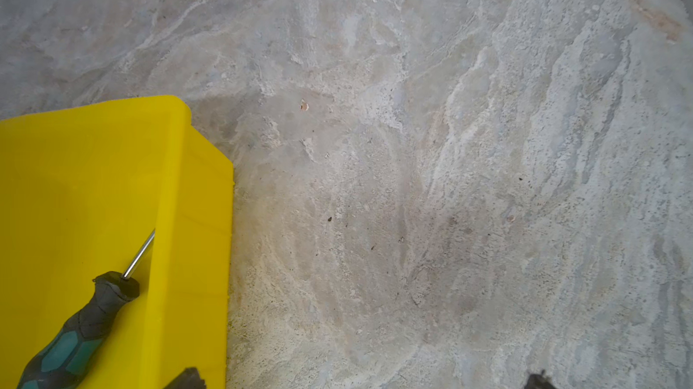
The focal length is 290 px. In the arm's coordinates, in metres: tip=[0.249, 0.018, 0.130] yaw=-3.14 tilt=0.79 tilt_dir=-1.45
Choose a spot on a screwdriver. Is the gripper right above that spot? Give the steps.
Screwdriver: at (55, 370)
Spot straight below the gripper: (393, 349)
Offset right in the image ≈ -0.243 m
Offset up in the image ≈ -0.013 m
Image right, in the arm's axes = (cos(yaw), sin(yaw)) = (cos(-3.14), sin(-3.14)) = (-1.000, -0.002)
Image up, in the arm's axes = (-sin(yaw), cos(yaw)) = (0.002, -1.000)
Move = offset right × image right + offset up × image up = -0.243 × (-1.000, -0.002) + (-0.013) × (0.002, -1.000) = (0.243, 0.013) m
New position = tip + move = (0.249, 0.018) + (0.243, 0.013) = (0.492, 0.031) m
Length of the move = √(0.243² + 0.013²) = 0.243 m
Lined up (within 0.02 m)? 0.243 ≥ 0.02, so no
